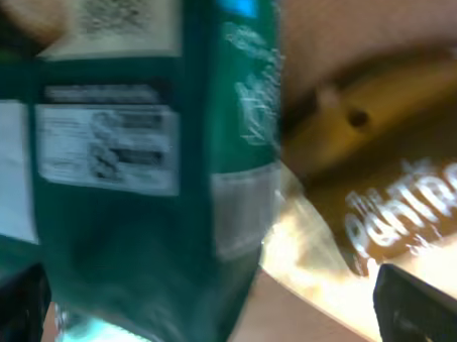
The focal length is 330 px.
How far does the hand have to reach forward to get level with the packet at pixel (87, 86)? No need to be exact.
13 mm
what sideways move puts the gripper in line with the packet at pixel (87, 86)? No need to be exact.
33 mm to the left
